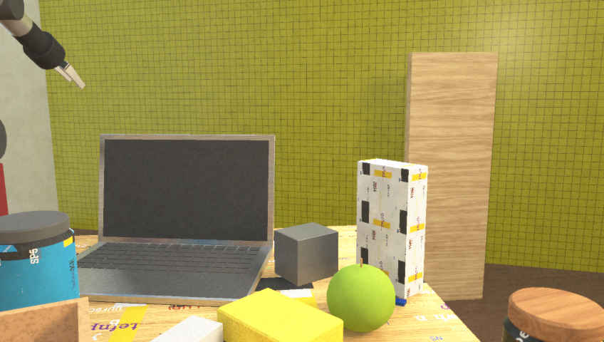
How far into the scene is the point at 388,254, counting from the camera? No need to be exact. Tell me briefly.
Estimated at 62cm.
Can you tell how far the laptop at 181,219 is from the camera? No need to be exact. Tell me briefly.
Estimated at 79cm.
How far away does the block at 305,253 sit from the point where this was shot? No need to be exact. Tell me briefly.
Around 64cm.
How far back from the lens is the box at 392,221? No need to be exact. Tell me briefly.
Approximately 60cm.
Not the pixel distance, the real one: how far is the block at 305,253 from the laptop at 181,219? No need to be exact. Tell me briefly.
Around 25cm, point to point.
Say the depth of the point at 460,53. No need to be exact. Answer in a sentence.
It's 216cm away.
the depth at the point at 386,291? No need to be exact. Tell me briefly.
About 50cm.
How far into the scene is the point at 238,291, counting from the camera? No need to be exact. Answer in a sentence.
I'd estimate 60cm.
